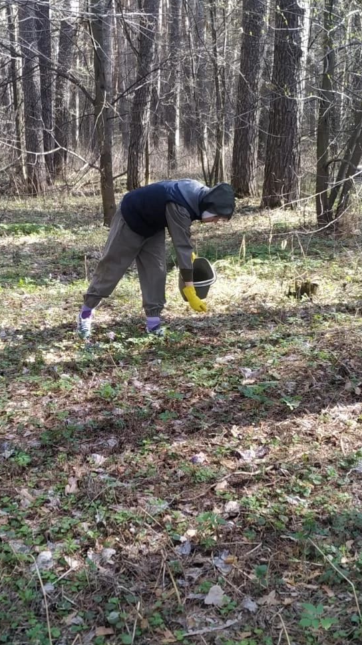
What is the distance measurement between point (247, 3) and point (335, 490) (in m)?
11.8

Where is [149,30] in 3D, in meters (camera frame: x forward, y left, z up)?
(10.11, 0.51, 4.52)

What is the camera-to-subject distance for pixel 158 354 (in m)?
5.84

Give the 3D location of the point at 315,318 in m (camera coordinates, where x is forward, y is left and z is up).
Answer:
(6.63, -1.38, 0.03)

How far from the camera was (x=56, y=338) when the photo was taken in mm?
6262

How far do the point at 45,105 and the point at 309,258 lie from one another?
946 centimetres

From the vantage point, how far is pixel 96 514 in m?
3.62

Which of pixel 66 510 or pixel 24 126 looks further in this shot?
pixel 24 126

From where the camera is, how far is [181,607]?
118 inches

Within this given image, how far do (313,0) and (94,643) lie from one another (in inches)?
399

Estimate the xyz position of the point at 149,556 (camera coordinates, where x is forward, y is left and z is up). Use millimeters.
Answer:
(3318, 169, -1255)

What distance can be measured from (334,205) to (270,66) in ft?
25.3

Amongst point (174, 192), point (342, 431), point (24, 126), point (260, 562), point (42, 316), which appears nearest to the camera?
point (260, 562)

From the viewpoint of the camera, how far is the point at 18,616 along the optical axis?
2.91 metres

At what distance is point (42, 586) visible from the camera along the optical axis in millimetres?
3050

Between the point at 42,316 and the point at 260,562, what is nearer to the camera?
the point at 260,562

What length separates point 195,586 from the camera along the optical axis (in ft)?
10.3

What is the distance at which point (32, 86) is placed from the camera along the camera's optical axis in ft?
49.1

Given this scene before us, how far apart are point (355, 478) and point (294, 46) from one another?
9.02 meters

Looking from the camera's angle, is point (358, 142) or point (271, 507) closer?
point (271, 507)

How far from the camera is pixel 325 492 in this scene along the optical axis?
3.78m

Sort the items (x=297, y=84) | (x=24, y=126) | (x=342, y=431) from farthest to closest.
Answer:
1. (x=24, y=126)
2. (x=297, y=84)
3. (x=342, y=431)

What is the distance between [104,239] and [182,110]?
8.68 metres
